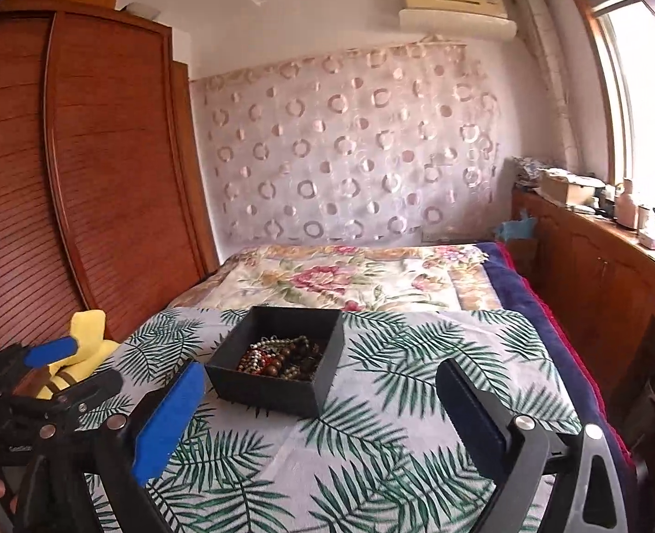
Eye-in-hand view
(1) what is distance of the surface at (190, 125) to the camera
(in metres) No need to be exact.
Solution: 1.94
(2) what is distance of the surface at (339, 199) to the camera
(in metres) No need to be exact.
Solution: 2.09
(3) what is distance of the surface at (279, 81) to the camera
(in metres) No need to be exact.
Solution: 1.80
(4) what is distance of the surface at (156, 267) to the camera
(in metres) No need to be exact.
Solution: 1.08
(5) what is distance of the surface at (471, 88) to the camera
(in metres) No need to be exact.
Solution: 1.55
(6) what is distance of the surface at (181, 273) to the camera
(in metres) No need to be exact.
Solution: 1.26
